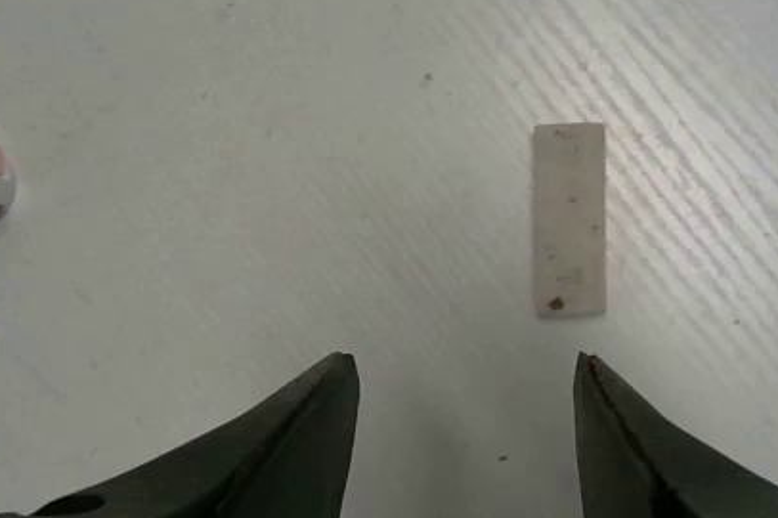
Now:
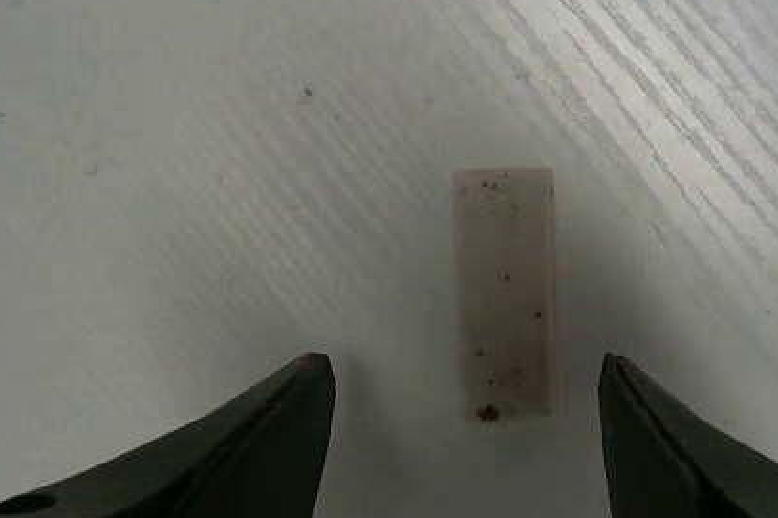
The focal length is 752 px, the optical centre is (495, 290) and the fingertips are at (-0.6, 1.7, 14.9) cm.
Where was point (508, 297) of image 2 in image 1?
[572, 214]
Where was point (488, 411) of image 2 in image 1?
[556, 302]
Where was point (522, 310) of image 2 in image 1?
[583, 224]
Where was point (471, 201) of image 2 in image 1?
[547, 145]
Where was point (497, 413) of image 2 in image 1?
[563, 303]
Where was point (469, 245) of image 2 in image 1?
[545, 177]
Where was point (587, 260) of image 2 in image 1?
[630, 195]
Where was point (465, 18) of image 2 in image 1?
[542, 25]
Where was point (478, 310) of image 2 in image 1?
[550, 225]
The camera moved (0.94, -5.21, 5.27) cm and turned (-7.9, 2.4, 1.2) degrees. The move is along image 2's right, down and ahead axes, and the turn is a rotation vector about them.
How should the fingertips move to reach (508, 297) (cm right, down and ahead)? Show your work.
In image 1: (572, 214)
Lens distortion: small
Without the rotation = (572, 214) rotated by (7.9, -2.4, -1.2) degrees = (539, 106)
Disparity in y = 106 - 297 = -191 px
Pixels from centre = 106 - 290 = -184 px
Depth = (focal length × move down - pixels from centre × move ahead) / disparity = (752 × (-5.21) - (-184) × 5.27) / (-191) = (-3917.92 - (-969.68)) / (-191) = -2948.24 / (-191) = 15.4 cm
Right of the camera = (x - centre x) × depth / focal length = (508 - 495) × 15.4 / 752 = 0.3 cm
Down from the camera = (y - centre y) × depth / focal length = (297 - 290) × 15.4 / 752 = 0.1 cm
From the fingertips = (right, down, depth) - fingertips = (0.3, 0.1, 15.4) - (-0.6, 1.7, 14.9) = (0.9, -1.6, 0.5) cm
Between the fingers? maybe
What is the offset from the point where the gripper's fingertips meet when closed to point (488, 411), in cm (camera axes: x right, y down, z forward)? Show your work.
In image 1: (556, 302)
Lens distortion: small
Without the rotation = (556, 302) rotated by (7.9, -2.4, -1.2) degrees = (524, 197)
Disparity in y = 197 - 411 = -214 px
Pixels from centre = 197 - 290 = -93 px
Depth = (focal length × move down - pixels from centre × move ahead) / disparity = (752 × (-5.21) - (-93) × 5.27) / (-214) = (-3917.92 - (-490.11)) / (-214) = -3427.81 / (-214) = 16.0 cm
Right of the camera = (x - centre x) × depth / focal length = (488 - 495) × 16.0 / 752 = -0.1 cm
Down from the camera = (y - centre y) × depth / focal length = (411 - 290) × 16.0 / 752 = 2.6 cm
From the fingertips = (right, down, depth) - fingertips = (-0.1, 2.6, 16.0) - (-0.6, 1.7, 14.9) = (0.5, 0.9, 1.1) cm
Between the fingers? maybe
